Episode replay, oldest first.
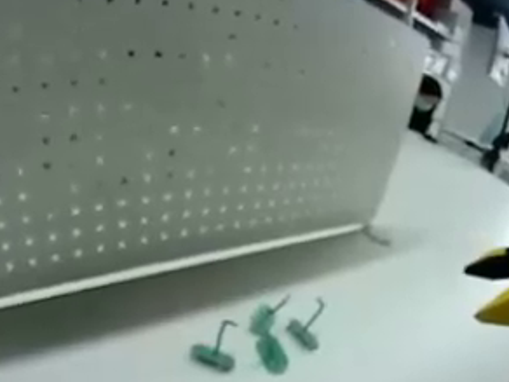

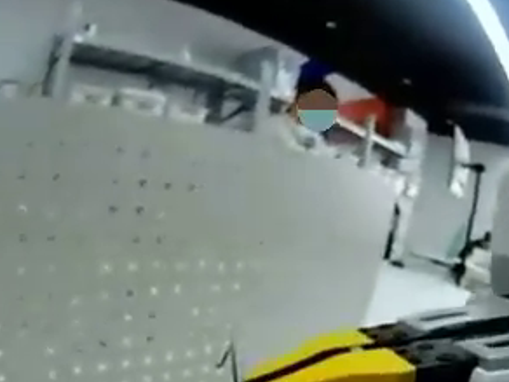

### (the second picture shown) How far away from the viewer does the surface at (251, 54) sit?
About 325.4 centimeters

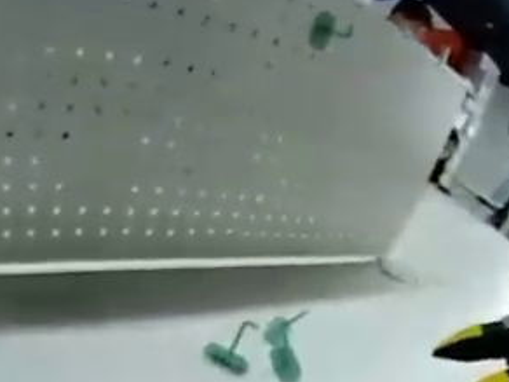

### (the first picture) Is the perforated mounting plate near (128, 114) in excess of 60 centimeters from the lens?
No

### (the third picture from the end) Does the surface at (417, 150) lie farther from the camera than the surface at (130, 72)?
Yes

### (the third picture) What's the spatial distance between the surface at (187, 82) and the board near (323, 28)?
About 16.4 centimeters

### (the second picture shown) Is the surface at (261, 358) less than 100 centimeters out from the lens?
Yes

